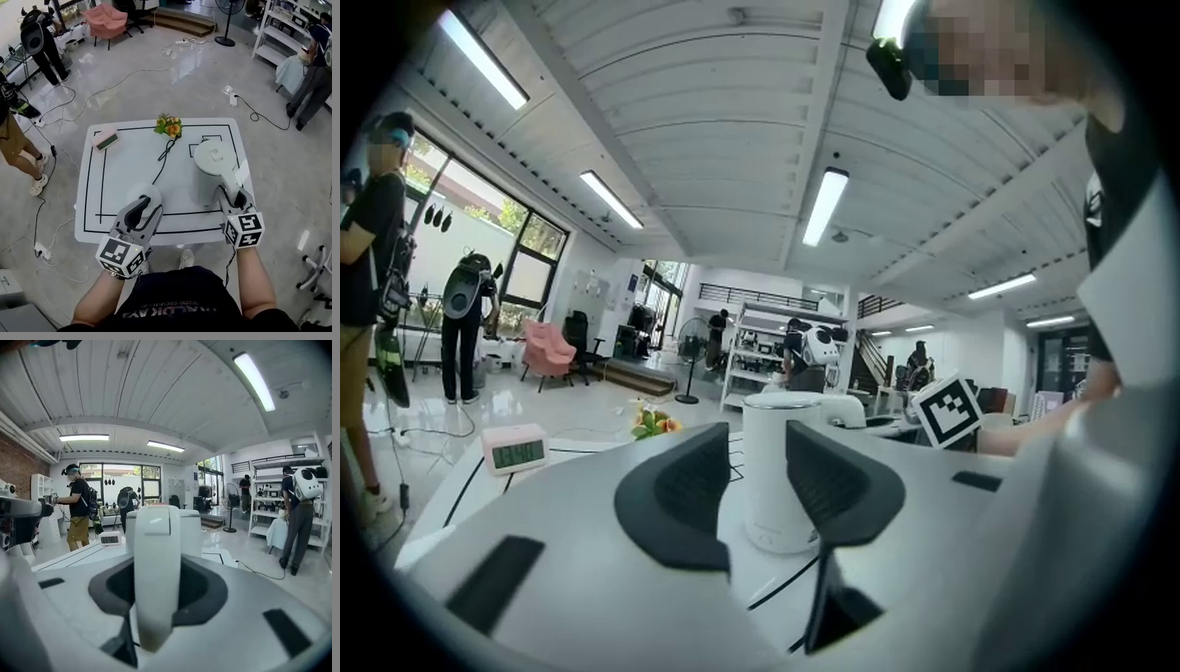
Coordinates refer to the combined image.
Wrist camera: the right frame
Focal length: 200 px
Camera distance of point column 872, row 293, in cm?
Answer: 365.3 centimeters
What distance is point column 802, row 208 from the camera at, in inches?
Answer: 85.5 inches
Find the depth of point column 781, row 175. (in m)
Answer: 1.726 meters
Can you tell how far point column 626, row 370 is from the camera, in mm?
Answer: 3192 millimeters
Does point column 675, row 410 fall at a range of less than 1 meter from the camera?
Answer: nope
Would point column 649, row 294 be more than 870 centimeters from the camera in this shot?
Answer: nope
